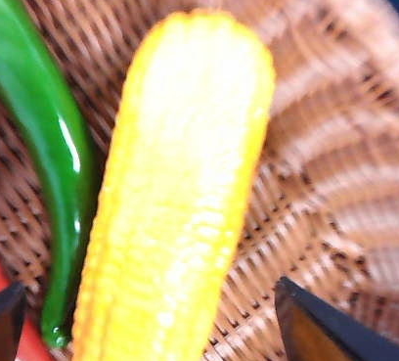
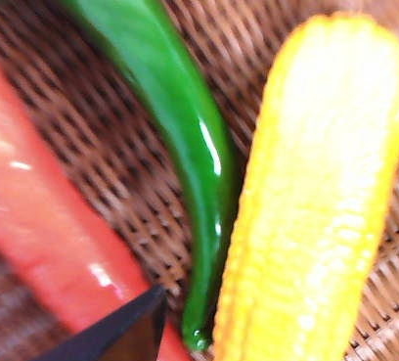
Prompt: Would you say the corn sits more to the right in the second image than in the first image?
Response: yes

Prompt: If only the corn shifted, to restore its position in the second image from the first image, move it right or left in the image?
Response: right

